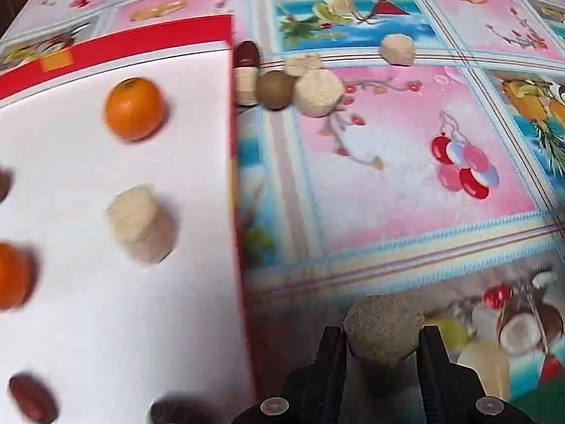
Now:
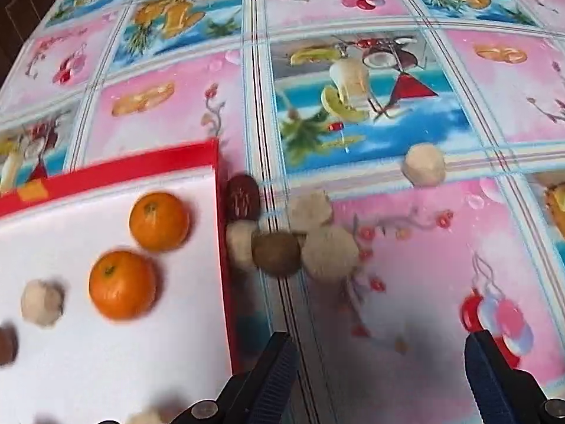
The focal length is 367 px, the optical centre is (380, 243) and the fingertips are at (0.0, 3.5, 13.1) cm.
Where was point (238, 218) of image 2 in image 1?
[245, 65]
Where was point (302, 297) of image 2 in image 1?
[292, 125]
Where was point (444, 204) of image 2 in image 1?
[414, 77]
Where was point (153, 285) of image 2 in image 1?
[162, 111]
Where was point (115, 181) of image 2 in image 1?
[136, 50]
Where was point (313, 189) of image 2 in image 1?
[307, 54]
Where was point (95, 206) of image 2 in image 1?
[111, 72]
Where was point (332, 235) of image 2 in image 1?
[323, 75]
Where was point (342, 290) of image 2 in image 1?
[327, 122]
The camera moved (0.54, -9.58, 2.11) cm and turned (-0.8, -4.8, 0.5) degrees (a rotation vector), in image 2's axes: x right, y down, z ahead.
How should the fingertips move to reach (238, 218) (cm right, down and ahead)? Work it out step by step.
Same point in image 1: (245, 65)
Lens distortion: too large to triangulate
Estimated depth ≈ 17.7 cm
Right of the camera ≈ -7.3 cm
Down from the camera ≈ -1.3 cm
Offset = (right, down, depth) - fingertips = (-7.3, -1.3, 17.7) - (0.0, 3.5, 13.1) = (-7.3, -4.8, 4.6) cm
Between the fingers? no
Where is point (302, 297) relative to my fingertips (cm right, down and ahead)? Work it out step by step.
Same point in image 1: (292, 125)
Lens distortion: small
Without the rotation = (292, 125) rotated by (0.8, 4.8, -0.5) degrees = (323, 122)
Disparity in y = 122 - 297 = -175 px
Pixels from centre = 122 - 243 = -121 px
Depth = (focal length * move down - pixels from centre * move ahead) / disparity = (367 * (-9.58) - (-121) * 2.11) / (-175) = (-3515.86 - (-255.31)) / (-175) = -3260.55 / (-175) = 18.6 cm
Right of the camera = (x - centre x) * depth / focal length = (302 - 380) * 18.6 / 367 = -4.0 cm
Down from the camera = (y - centre y) * depth / focal length = (297 - 243) * 18.6 / 367 = 2.7 cm
Offset = (right, down, depth) - fingertips = (-4.0, 2.7, 18.6) - (0.0, 3.5, 13.1) = (-4.0, -0.8, 5.5) cm
Between the fingers? no
